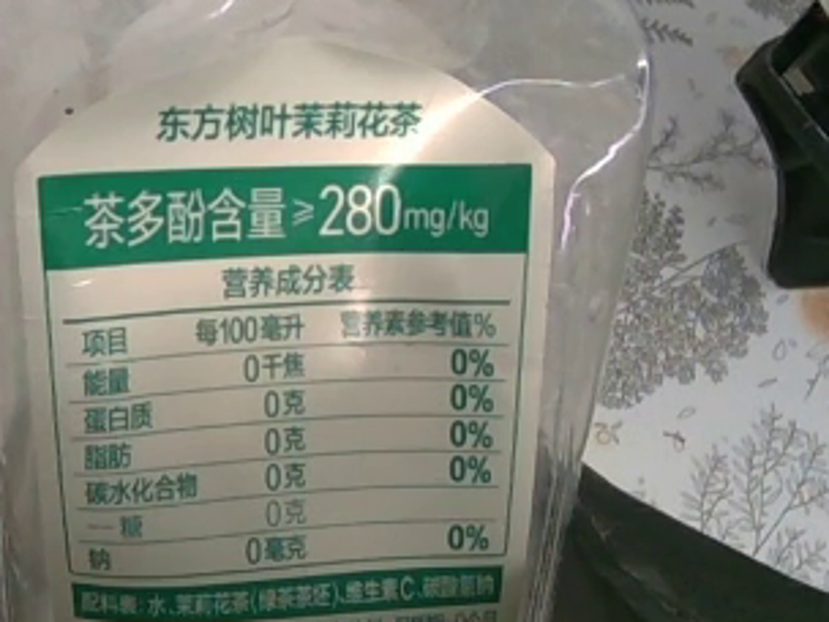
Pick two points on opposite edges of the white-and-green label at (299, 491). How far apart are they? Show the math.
Actual size ≈ 4.2 cm
Endpoints: (44, 491), (533, 491)
Apparent size = 533 - 44 = 489 px
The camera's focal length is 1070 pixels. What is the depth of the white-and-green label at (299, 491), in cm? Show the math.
Distance = focal length * actual size / apparent size = 1070 * 4.2 / 489 = 9.2 cm
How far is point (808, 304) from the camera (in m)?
0.434
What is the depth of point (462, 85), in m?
0.085
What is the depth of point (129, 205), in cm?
8.2
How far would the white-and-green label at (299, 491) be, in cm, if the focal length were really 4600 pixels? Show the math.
Distance = focal length * actual size / apparent size = 4600 * 4.2 / 489 = 39.5 cm
